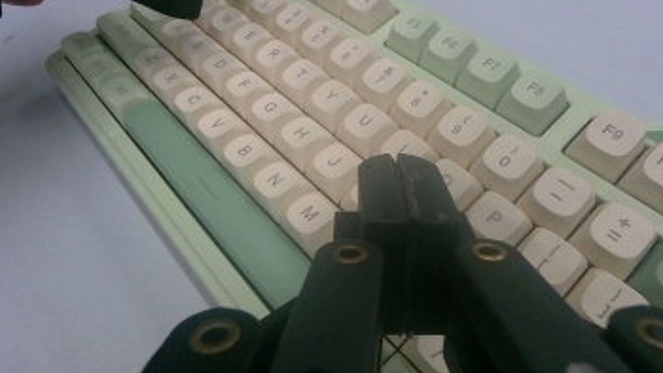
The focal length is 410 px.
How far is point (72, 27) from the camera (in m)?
0.252
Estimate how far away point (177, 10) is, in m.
0.158
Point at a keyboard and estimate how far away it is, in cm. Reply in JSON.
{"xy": [239, 103], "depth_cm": 16.4}
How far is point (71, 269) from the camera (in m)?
0.163
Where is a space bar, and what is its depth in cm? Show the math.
Pixel: (264, 254)
Edges: (197, 216), (234, 184)
Size in the image = sqrt((234 - 197)^2 + (216 - 184)^2) = 49 px
Physical size ≈ 1.7 cm
Depth = focal length * physical size / size in the image = 410 * 1.7 / 49 = 14.2 cm
